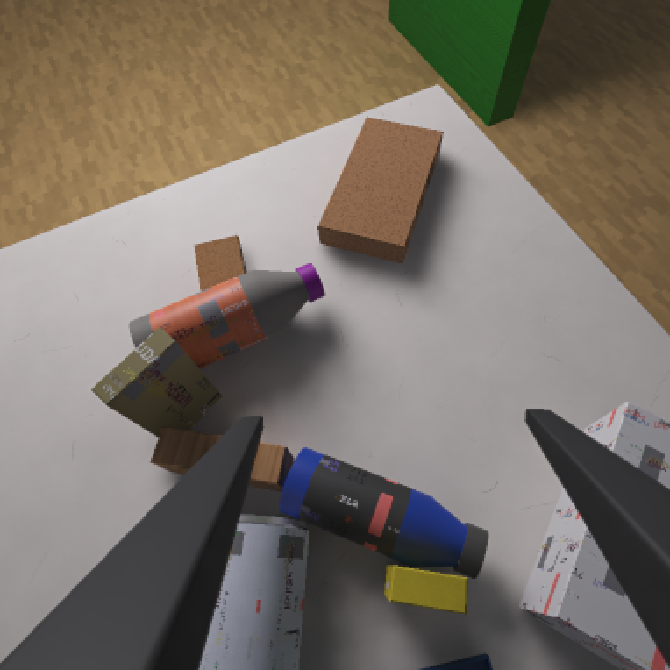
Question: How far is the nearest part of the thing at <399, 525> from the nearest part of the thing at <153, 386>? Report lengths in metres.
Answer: 0.085 metres

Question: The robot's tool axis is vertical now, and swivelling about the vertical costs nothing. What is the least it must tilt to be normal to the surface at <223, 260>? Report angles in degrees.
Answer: 0°

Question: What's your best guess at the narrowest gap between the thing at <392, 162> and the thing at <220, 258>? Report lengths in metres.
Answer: 0.071 metres

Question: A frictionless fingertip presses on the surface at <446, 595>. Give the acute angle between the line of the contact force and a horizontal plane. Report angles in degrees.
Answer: 90°

